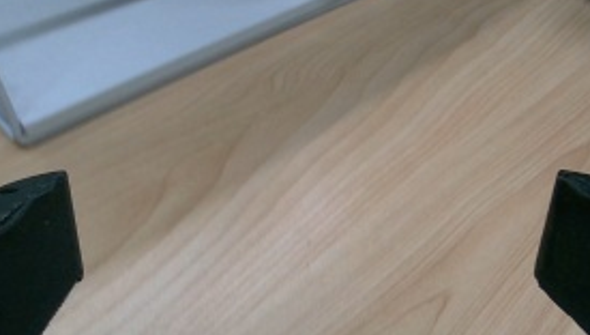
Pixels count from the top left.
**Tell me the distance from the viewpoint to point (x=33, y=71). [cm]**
Somewhere near 25.7 centimeters.

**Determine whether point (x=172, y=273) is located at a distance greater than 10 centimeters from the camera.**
yes

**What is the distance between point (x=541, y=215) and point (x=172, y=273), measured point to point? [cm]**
Roughly 17.5 centimeters.

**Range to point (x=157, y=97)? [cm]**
It's 27.2 centimeters away.

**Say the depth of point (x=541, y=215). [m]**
Roughly 0.227 meters from the viewpoint.

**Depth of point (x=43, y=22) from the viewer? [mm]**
295 millimeters or so.

